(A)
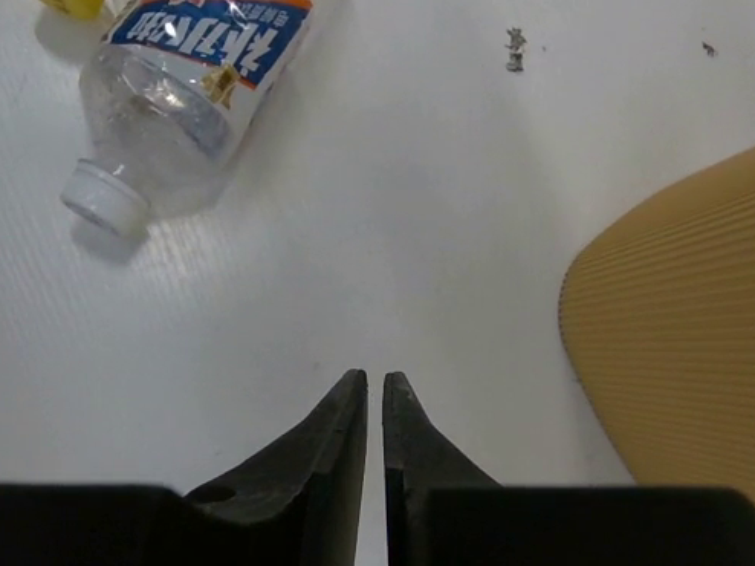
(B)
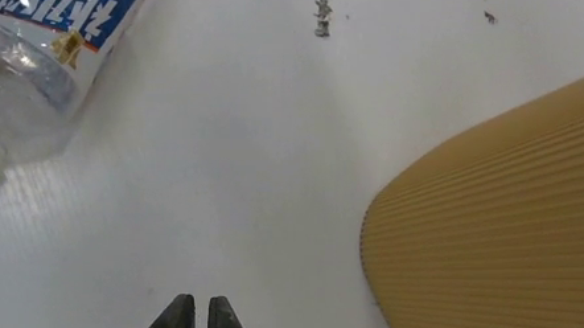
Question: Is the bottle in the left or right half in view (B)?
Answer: left

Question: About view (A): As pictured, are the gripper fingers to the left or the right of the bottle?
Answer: right

